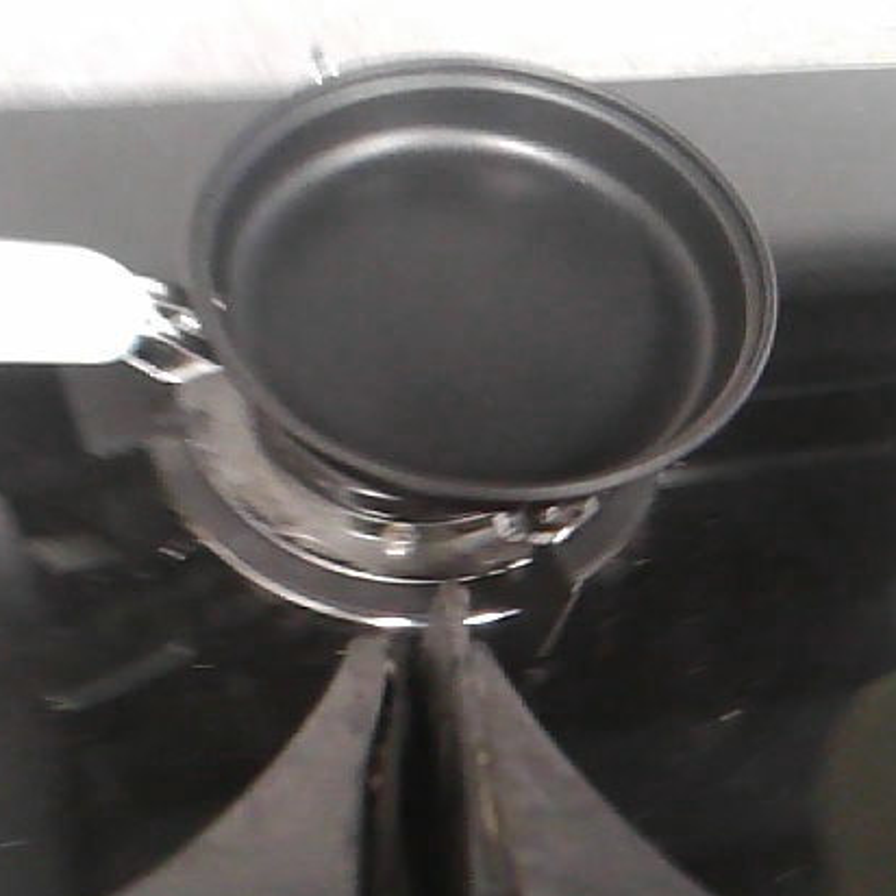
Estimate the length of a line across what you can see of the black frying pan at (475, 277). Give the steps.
Physical size ~ 16.4 cm
Opposite edges: (192, 251), (772, 315)
Size in the image = sqrt((772 - 192)**2 + (315 - 251)**2) = 584 px
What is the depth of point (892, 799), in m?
0.32
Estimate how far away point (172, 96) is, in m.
0.48
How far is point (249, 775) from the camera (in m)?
0.30
